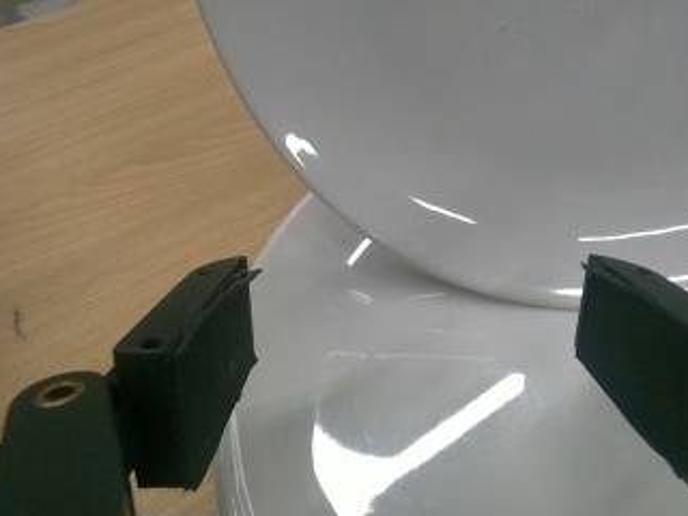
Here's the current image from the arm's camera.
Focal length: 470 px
Can you tell how far the point at [196, 226] is from the camera?
Answer:
19.3 centimeters.
What's the length of the vector from the point at [82, 209] to the point at [196, 226]?
Answer:
5.8 centimeters.
What's the depth of the point at [246, 450] in this frame?
Answer:
11.1 centimeters.
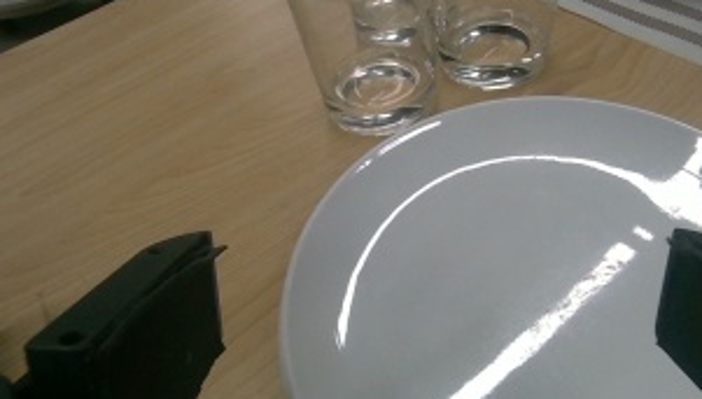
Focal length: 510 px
Can you tell how far the point at [355, 288] is from the camera?
Answer:
20.7 centimeters.
What's the length of the vector from the point at [448, 292] to the point at [644, 96]?
Answer:
16.1 centimeters.
What's the depth of the point at [577, 29] in this frame?
Answer:
30.9 centimeters.
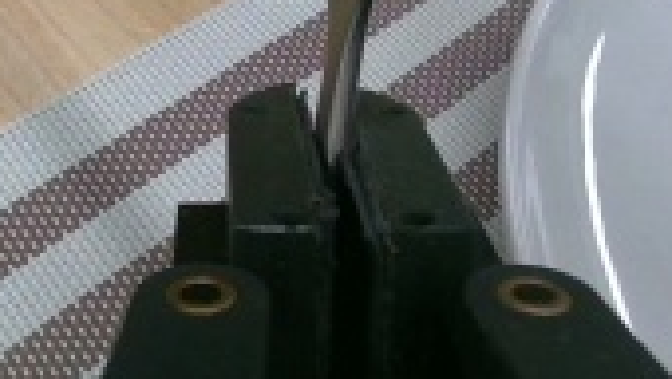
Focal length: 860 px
Can you tell how far the point at [274, 13] is from the camera?
Answer:
18.3 centimeters.
What's the length of the vector from the point at [436, 361] to the point at [274, 13]?
Answer:
11.9 centimeters.
What's the depth of the point at [148, 76] in this frame?
Answer:
17.2 centimeters.
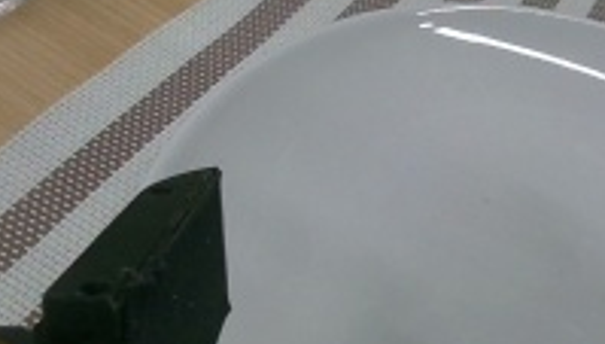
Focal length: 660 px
Can you tell how far the point at [594, 86] is from the camera?
Answer:
18.9 centimeters.
What's the length of the vector from the point at [269, 290] to the point at [594, 86]?
Answer:
11.6 centimeters.
What's the depth of the point at [269, 290] in this frame?
Answer:
14.3 centimeters.
